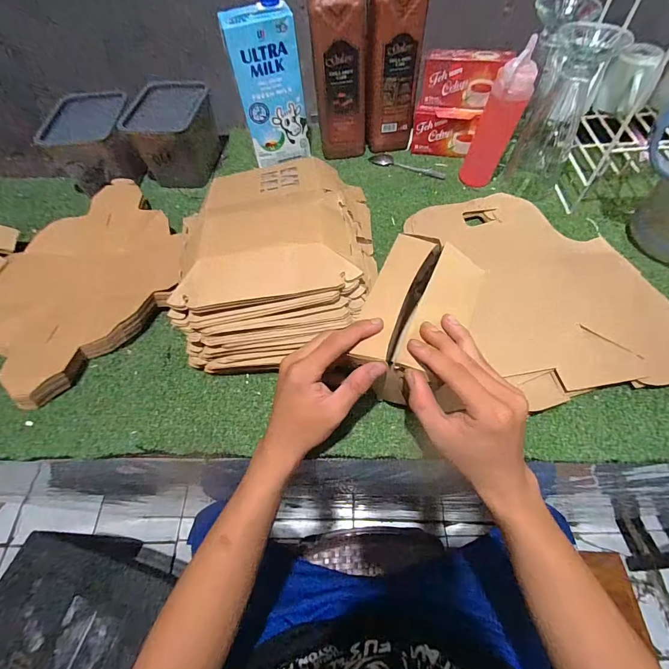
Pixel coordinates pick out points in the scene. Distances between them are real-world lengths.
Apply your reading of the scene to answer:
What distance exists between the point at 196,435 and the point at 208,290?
0.492 ft

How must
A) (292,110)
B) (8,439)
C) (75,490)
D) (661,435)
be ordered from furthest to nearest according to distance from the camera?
(75,490) → (292,110) → (8,439) → (661,435)

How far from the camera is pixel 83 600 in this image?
0.791 m

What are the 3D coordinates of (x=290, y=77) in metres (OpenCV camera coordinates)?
(-0.064, -0.374, 0.515)

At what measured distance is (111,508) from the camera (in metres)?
1.304

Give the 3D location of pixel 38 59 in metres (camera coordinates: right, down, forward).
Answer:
(-1.248, -1.157, 1.488)

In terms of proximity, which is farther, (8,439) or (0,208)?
(0,208)

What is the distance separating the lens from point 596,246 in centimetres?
44.7

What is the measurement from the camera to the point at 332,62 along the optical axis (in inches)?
19.25

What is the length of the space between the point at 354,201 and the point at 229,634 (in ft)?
1.677

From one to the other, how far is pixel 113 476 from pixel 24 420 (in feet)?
3.664

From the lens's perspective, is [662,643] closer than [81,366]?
No

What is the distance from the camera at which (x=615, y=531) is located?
1.138 meters

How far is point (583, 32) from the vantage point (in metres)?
0.419

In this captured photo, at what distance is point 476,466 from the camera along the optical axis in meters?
0.274

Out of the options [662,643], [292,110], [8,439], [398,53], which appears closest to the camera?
[8,439]

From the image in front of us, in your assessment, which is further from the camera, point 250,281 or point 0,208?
point 0,208

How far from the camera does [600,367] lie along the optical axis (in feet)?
1.201

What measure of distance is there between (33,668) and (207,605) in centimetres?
83.2

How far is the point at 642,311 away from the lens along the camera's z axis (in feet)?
1.285

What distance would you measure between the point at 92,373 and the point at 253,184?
306 millimetres

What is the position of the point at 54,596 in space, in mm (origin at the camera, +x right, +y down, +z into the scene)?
(-634, 594, 800)

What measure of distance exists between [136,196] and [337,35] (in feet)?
1.186
